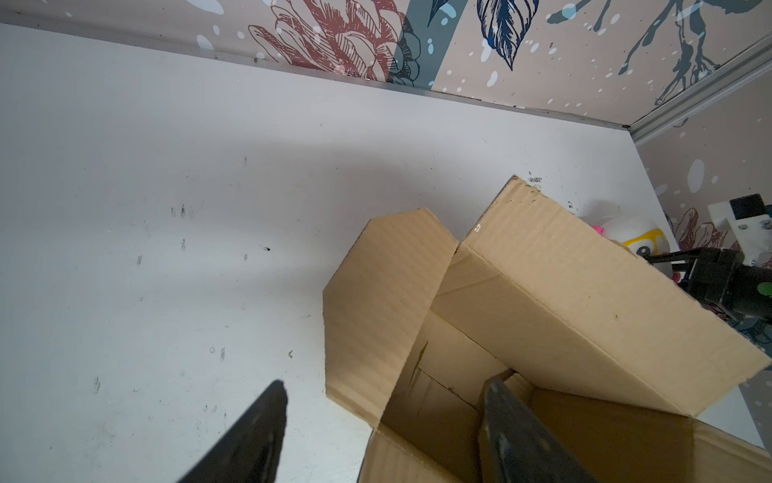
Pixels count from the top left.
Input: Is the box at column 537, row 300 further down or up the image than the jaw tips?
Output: up
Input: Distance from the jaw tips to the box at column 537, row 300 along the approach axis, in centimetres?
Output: 10.2 cm
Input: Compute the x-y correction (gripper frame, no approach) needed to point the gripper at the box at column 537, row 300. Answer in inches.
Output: right 4.7 in, then down 1.9 in
